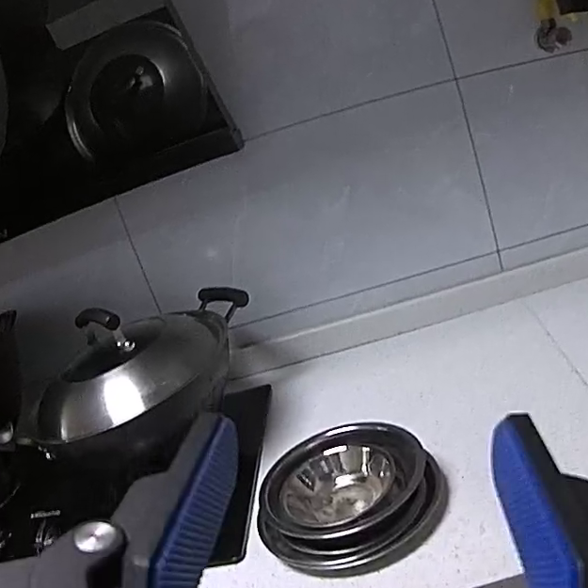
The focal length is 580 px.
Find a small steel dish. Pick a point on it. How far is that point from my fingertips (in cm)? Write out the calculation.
Where the fingertips would meet: pixel (365, 437), depth ≈ 12.9 cm
Small steel dish: pixel (344, 477), depth ≈ 95.1 cm
Forward = object depth - fingertip depth = 95.1 - 12.9 = 82.2 cm
Right of the fingertips ≈ -2.8 cm
Down from the fingertips ≈ 30.5 cm
Straight-line distance = √(forward² + right² + down²) = √(82.2² + (-2.8)² + 30.5²) = 87.7 cm
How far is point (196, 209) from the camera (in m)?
1.416
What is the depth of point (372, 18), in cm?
128.1
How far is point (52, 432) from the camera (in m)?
1.021
